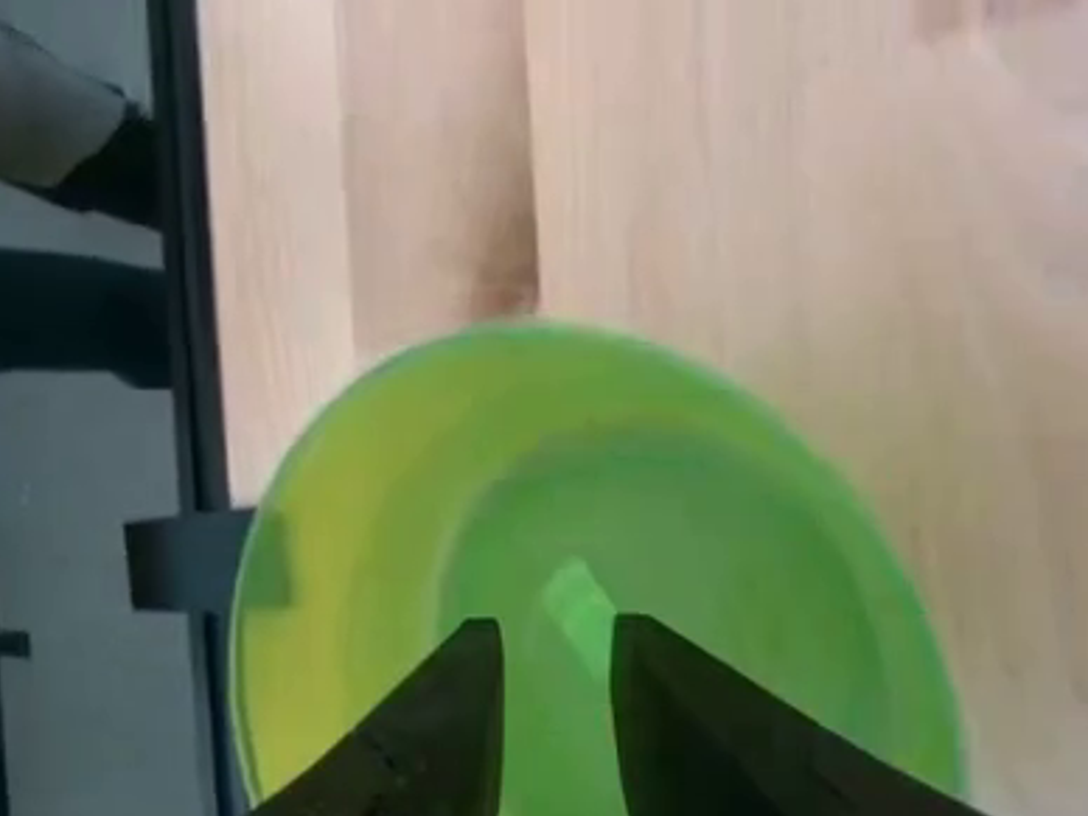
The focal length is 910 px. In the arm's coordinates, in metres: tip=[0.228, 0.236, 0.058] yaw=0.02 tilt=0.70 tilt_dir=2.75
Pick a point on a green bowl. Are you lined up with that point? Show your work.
Green bowl: pixel (601, 548)
Going straight down, the gripper lands at: (724, 582)
Error right in the image ≈ -0.022 m
Error up in the image ≈ 0.004 m
Image right, in the arm's axes = (cos(yaw), sin(yaw)) = (cos(0.02), sin(0.02)) = (1.000, 0.020)
Image up, in the arm's axes = (-sin(yaw), cos(yaw)) = (-0.020, 1.000)
Move = error right × image right + error up × image up = -0.022 × (1.000, 0.020) + 0.004 × (-0.020, 1.000) = (-0.022, 0.004) m
Goal = tip + move = (0.228, 0.236) + (-0.022, 0.004) = (0.206, 0.240) m
Distance to move = √((-0.022)² + 0.004²) = 0.022 m
Lined up (within 0.02 m)? 0.022 ≥ 0.02, so no
